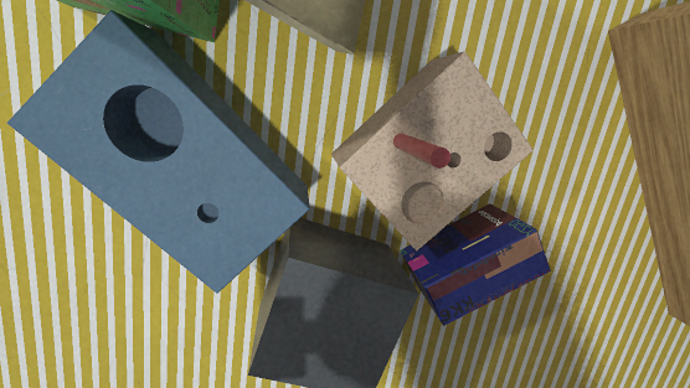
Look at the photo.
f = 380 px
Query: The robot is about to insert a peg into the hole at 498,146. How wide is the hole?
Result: 1.2 centimeters.
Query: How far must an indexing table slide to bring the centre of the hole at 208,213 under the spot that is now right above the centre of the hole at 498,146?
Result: 12.2 centimeters.
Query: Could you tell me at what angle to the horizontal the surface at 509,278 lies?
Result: 0°.
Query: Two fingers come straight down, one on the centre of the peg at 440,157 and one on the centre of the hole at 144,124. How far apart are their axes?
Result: 9.6 centimeters.
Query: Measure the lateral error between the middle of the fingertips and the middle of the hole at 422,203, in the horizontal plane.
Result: 6.3 centimeters.
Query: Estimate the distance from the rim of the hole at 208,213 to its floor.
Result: 0.6 centimeters.
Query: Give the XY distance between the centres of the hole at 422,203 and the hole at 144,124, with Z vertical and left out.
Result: 11.2 centimeters.
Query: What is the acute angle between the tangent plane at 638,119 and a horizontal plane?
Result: 90°.
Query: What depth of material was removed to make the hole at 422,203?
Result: 0.3 centimeters.
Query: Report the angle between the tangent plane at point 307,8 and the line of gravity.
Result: 31°.
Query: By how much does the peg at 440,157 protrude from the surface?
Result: 4.5 centimeters.
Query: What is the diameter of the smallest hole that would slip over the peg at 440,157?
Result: 0.6 centimeters.
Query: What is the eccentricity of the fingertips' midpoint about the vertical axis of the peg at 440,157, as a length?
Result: 8.4 centimeters.
